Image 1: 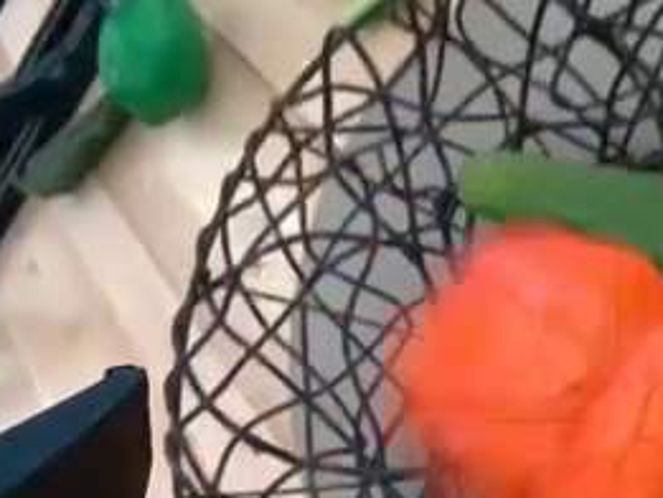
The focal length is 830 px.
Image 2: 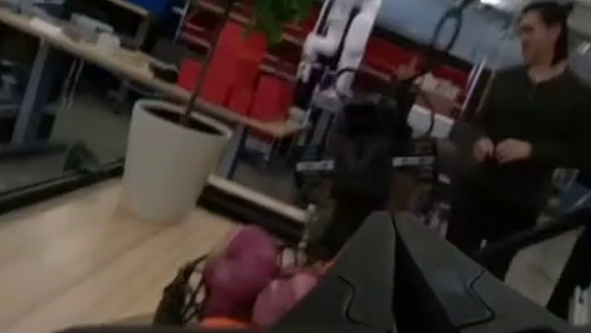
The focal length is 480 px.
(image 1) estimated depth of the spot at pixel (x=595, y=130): 0.339 meters
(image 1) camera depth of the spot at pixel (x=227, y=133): 0.517 meters
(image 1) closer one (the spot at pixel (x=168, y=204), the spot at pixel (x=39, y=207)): The spot at pixel (x=168, y=204)
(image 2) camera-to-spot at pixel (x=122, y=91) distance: 4.155 meters
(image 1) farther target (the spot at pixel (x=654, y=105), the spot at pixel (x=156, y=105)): The spot at pixel (x=156, y=105)
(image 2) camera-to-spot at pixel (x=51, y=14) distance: 2.650 meters
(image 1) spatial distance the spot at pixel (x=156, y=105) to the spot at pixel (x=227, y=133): 0.045 meters
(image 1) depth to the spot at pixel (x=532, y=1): 0.391 meters
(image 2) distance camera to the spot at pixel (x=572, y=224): 0.691 meters
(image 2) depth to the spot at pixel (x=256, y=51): 2.277 meters
